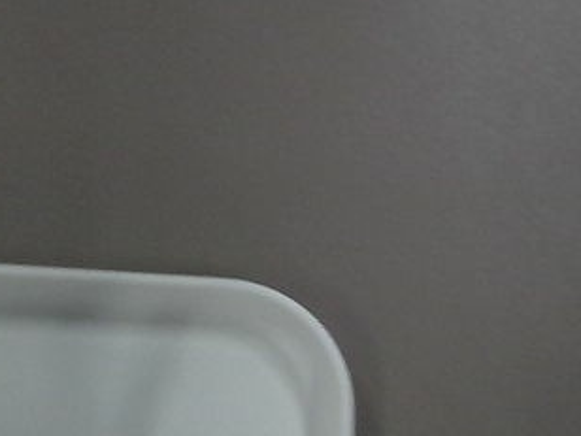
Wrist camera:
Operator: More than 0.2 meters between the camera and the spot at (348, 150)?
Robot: yes
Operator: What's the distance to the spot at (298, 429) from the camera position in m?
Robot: 0.233 meters
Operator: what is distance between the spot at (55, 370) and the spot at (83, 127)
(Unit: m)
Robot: 0.071 meters
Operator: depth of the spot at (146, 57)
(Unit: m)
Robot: 0.267 meters
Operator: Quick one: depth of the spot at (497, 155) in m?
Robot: 0.278 meters
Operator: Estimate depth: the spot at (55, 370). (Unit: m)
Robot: 0.227 meters
